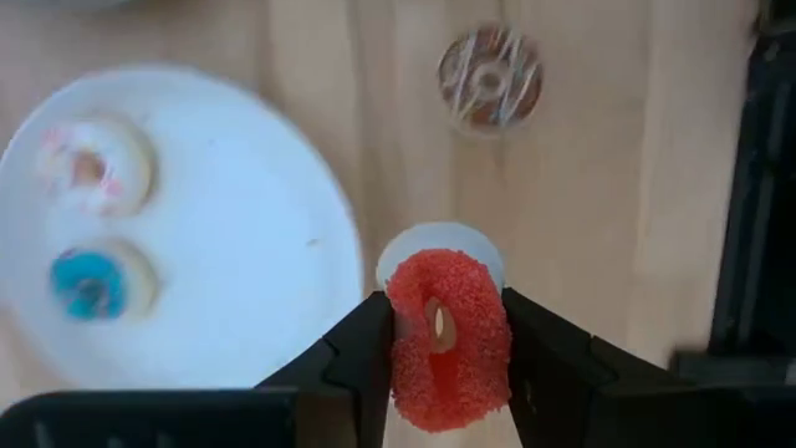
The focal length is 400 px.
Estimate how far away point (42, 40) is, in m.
0.210
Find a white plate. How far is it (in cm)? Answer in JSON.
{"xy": [241, 229], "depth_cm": 22.9}
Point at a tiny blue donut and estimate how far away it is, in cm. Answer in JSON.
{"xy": [101, 275], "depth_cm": 21.6}
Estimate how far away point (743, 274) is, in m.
0.225
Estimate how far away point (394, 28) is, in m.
0.204
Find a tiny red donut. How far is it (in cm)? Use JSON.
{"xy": [449, 383], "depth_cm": 8.9}
